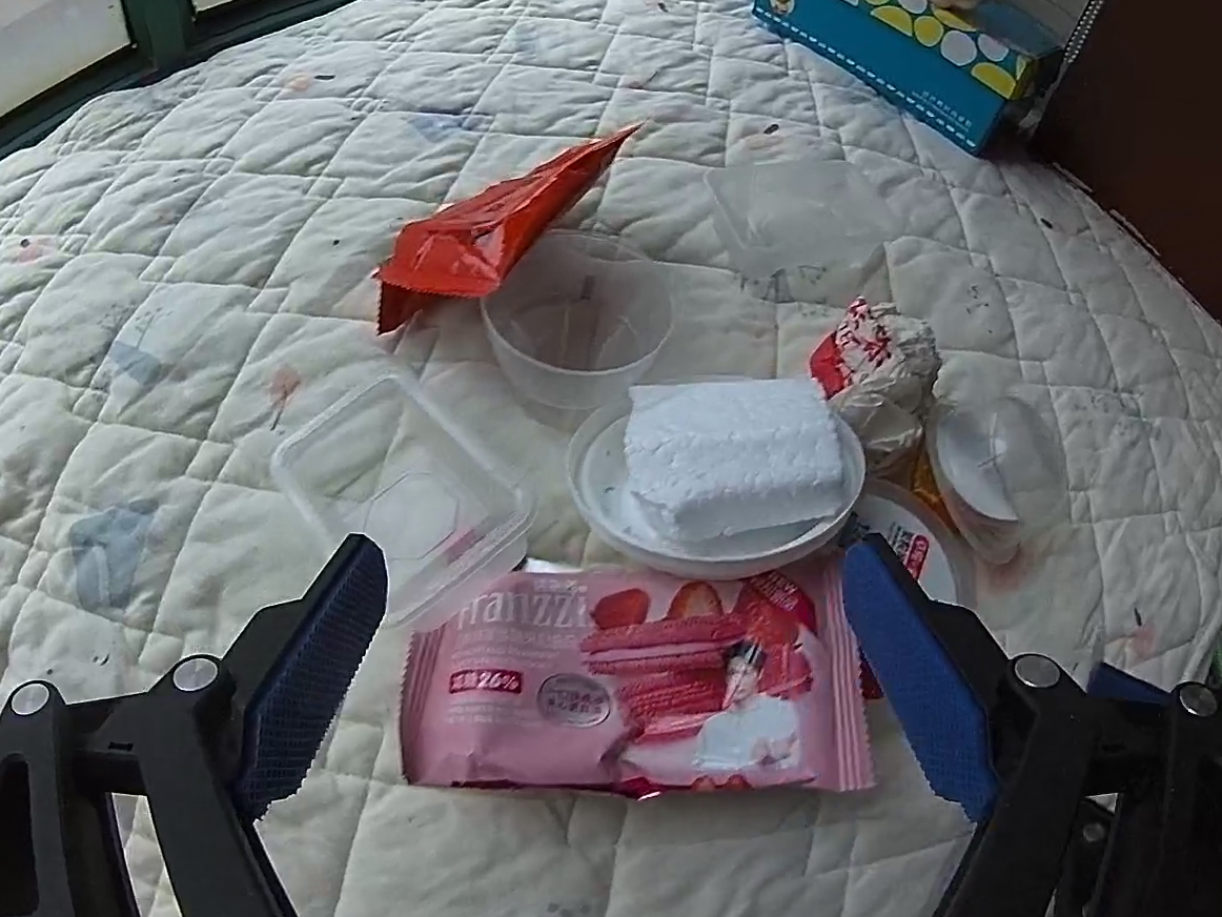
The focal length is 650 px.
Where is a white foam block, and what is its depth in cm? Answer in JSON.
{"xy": [729, 457], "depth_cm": 17.9}
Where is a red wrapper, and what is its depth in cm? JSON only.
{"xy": [454, 253], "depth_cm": 21.8}
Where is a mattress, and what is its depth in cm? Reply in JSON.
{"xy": [110, 320], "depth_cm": 23.9}
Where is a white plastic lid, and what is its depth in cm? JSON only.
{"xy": [379, 467], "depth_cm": 22.1}
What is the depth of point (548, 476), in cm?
22.7
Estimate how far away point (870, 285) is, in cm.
30.3
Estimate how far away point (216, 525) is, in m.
0.197
